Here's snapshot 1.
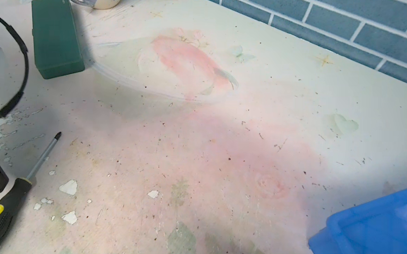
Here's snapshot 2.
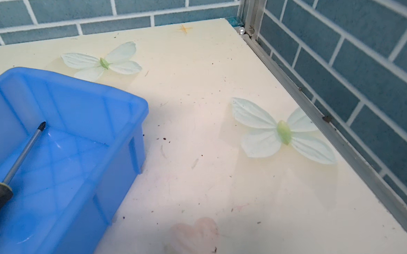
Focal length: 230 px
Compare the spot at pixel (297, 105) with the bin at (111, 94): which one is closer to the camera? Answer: the bin at (111, 94)
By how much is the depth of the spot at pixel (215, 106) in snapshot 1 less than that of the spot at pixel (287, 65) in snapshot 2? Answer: 0.058 m
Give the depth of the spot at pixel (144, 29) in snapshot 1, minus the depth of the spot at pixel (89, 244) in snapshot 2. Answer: 0.316 m
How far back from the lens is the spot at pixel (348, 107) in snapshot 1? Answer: 0.397 m
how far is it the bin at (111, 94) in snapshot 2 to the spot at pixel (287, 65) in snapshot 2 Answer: 0.325 m
